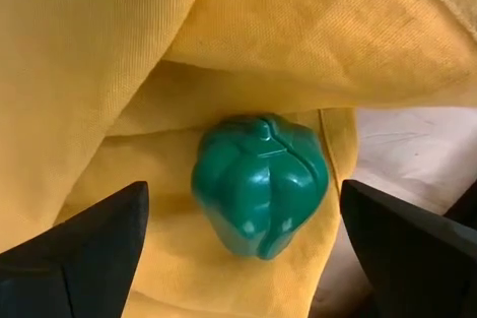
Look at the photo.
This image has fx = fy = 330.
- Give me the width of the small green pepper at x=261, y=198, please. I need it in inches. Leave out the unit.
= 1.8
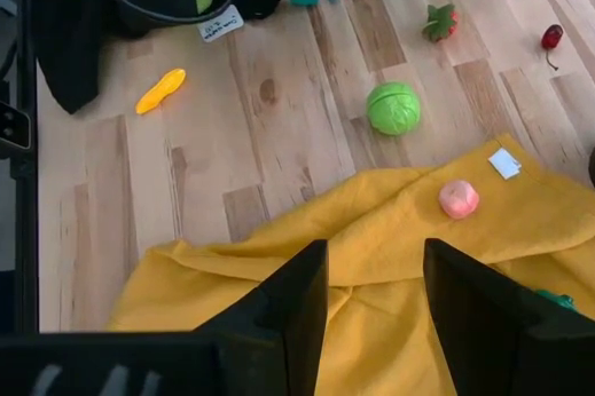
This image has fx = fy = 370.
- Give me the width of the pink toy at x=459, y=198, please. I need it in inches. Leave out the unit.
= 1.2
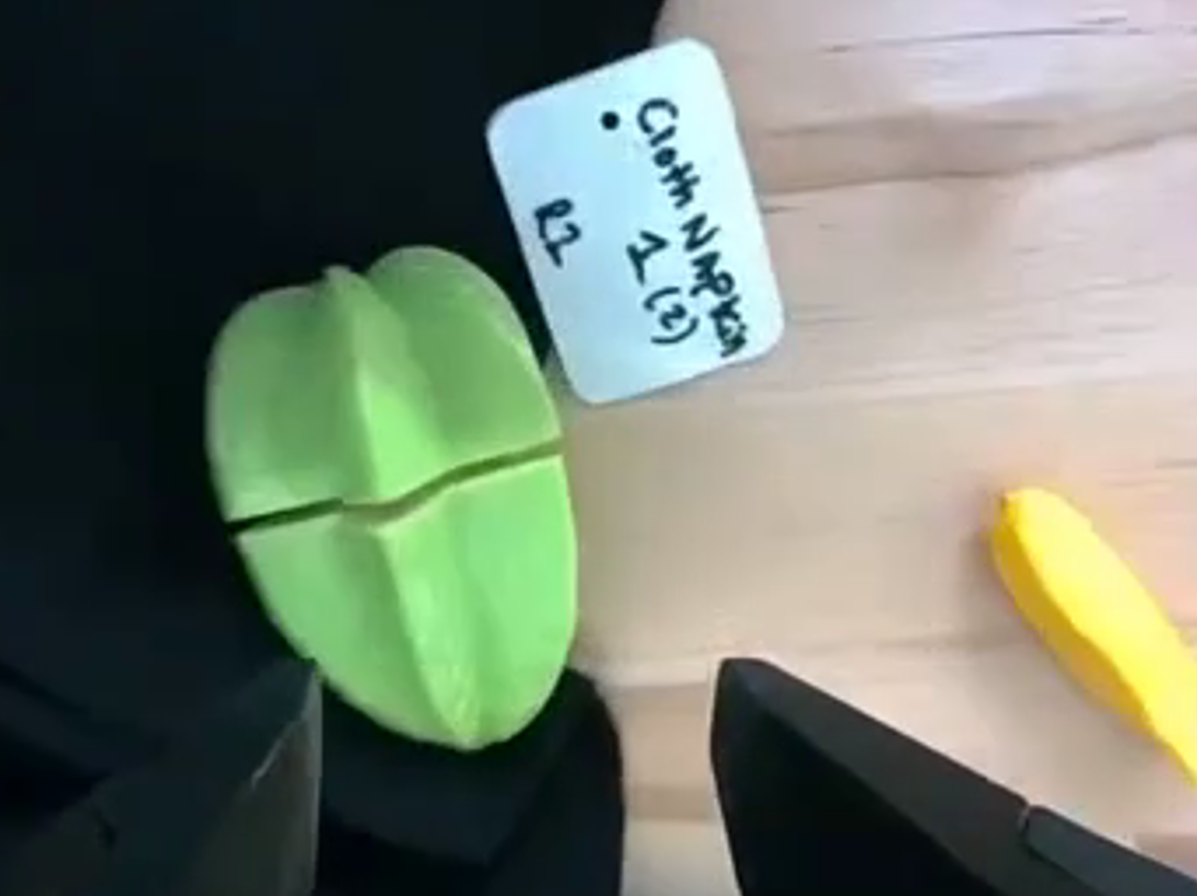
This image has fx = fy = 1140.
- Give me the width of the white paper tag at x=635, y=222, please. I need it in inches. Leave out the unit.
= 1.4
